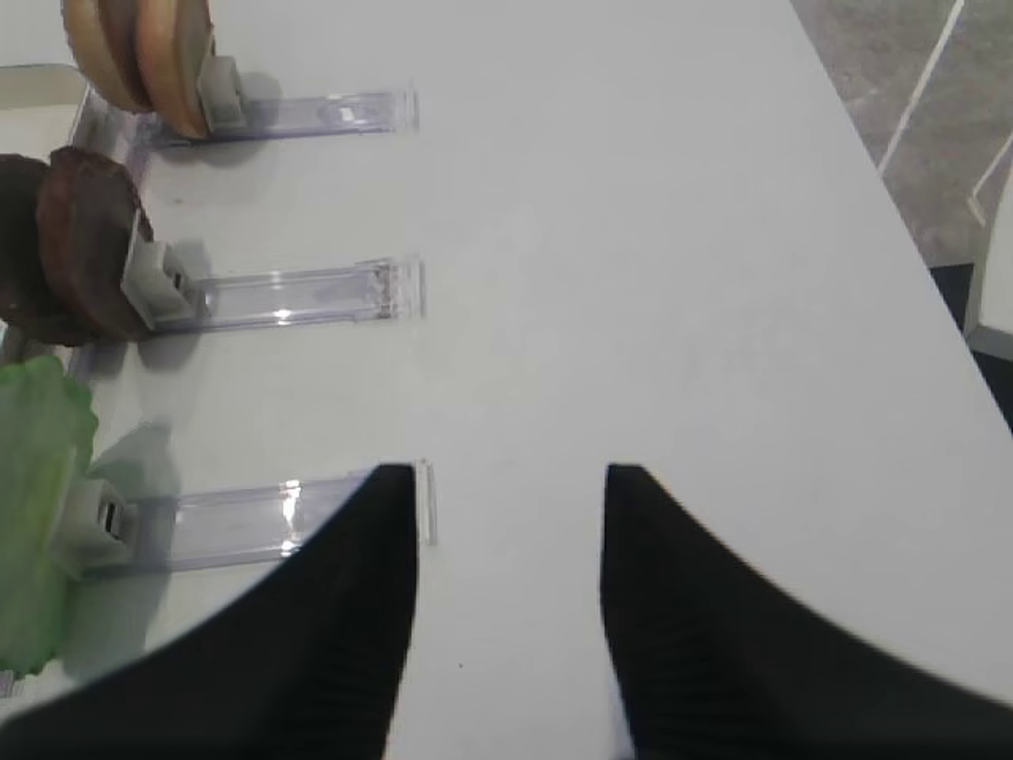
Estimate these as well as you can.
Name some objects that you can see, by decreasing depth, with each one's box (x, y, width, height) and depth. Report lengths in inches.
- clear plastic rail: [136, 86, 282, 63]; 19.3 in
- clear plastic rail: [155, 260, 269, 74]; 16.2 in
- light brown toy bun: [138, 0, 74, 138]; 15.7 in
- light brown toy bun: [62, 0, 92, 112]; 15.4 in
- dark brown toy patty: [36, 147, 116, 193]; 13.3 in
- clear plastic rail: [85, 461, 350, 119]; 13.3 in
- green toy lettuce: [0, 356, 98, 322]; 11.7 in

